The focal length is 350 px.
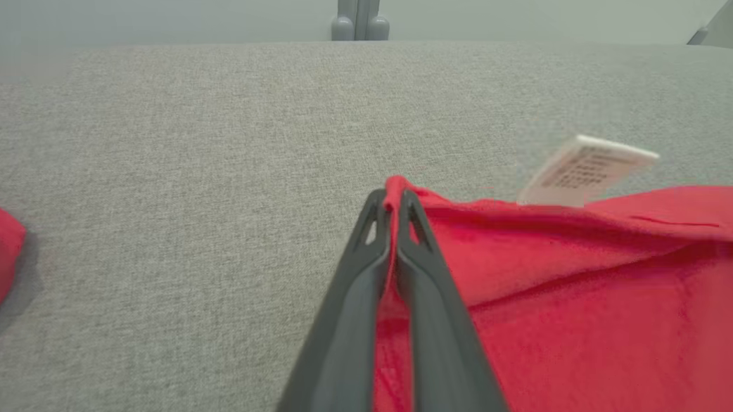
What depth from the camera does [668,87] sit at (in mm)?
307

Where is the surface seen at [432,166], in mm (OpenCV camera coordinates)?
(41, -24, 206)

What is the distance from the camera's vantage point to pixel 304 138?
0.691 feet

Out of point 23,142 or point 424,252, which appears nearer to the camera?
point 424,252

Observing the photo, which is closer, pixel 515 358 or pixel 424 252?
pixel 424 252

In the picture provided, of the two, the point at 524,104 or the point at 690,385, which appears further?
the point at 524,104

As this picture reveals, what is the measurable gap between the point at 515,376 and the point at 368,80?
213 millimetres

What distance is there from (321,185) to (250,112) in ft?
0.253

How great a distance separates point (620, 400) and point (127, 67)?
35.6cm

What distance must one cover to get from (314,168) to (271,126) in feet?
0.148

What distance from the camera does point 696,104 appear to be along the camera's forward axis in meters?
0.291

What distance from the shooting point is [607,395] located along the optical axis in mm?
143

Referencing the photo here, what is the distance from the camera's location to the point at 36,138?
0.196 meters

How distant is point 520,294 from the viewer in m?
0.159

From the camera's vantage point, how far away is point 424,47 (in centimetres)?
30.9

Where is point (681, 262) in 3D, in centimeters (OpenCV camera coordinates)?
(17.4, 3.2, 18.0)

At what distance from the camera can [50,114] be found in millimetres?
208
